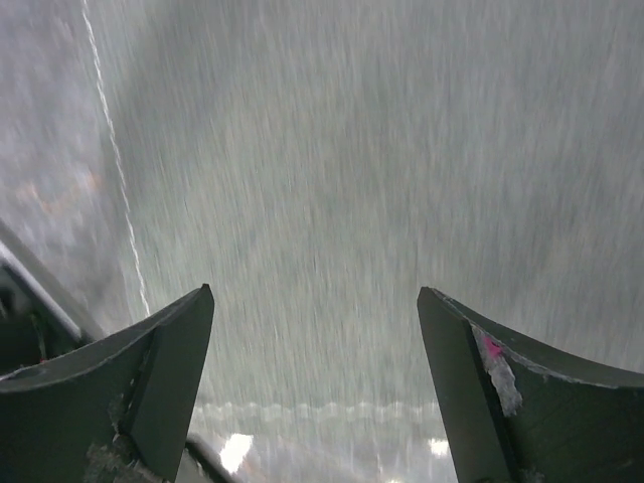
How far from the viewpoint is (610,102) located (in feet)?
0.61

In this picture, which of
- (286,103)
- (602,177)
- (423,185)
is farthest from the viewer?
(286,103)

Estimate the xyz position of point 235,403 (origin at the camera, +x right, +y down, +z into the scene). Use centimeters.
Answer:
(-6.6, 12.7, 30.9)

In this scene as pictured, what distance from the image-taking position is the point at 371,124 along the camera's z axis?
0.24 meters

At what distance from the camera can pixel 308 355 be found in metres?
0.28

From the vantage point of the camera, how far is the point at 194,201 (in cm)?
30.7

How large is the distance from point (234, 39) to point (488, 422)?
28.0 cm

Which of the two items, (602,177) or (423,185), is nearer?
(602,177)

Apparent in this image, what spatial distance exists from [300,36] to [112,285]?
272 mm

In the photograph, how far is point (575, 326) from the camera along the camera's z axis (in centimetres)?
20.2

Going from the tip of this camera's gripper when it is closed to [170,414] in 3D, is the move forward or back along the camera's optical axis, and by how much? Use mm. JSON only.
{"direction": "back", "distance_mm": 42}

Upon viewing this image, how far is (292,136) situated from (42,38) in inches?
11.73

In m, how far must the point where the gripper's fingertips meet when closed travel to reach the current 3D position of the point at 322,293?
0.12

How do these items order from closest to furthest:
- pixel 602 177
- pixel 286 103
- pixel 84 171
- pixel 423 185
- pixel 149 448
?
pixel 149 448
pixel 602 177
pixel 423 185
pixel 286 103
pixel 84 171

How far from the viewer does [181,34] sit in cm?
29.7

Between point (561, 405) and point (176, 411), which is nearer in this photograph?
point (561, 405)

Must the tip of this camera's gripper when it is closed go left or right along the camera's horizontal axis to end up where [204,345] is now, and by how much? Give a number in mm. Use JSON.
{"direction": "left", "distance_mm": 39}

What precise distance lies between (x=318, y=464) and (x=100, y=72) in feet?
1.21

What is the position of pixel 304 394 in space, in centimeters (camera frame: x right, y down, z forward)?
(-1.1, 10.9, 27.9)

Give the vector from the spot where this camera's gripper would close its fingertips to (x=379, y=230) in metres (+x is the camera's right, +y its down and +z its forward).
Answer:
(0.039, -0.028, 0.094)

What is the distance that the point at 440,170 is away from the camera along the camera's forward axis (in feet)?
0.74

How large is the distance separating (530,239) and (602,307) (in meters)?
0.05

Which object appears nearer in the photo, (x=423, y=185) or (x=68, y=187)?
(x=423, y=185)

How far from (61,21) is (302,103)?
27.2 cm

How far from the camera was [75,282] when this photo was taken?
386mm

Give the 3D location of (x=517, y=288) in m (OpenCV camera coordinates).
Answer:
(0.107, 0.025, 0.212)

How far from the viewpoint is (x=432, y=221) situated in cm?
22.9
